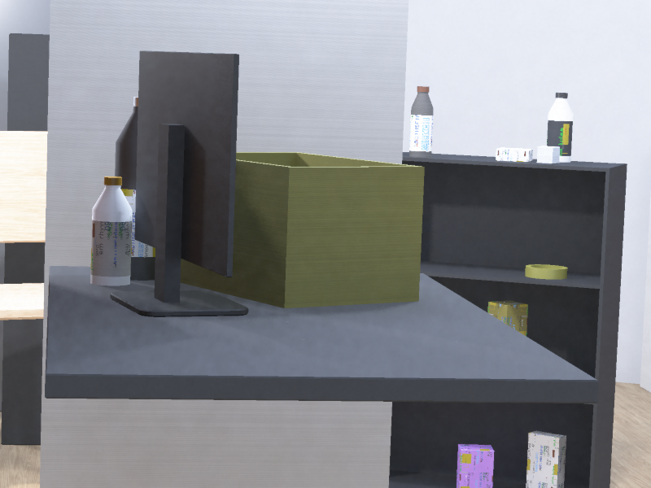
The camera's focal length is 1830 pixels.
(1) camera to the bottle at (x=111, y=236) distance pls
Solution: 3.04m.
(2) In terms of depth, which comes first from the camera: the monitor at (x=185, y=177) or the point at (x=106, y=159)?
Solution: The monitor at (x=185, y=177).
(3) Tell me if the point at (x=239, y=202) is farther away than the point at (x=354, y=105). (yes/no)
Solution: No.
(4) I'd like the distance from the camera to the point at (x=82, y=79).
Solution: 3.58m.
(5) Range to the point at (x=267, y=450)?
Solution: 3.71m.
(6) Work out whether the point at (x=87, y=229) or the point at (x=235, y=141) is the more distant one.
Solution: The point at (x=87, y=229).
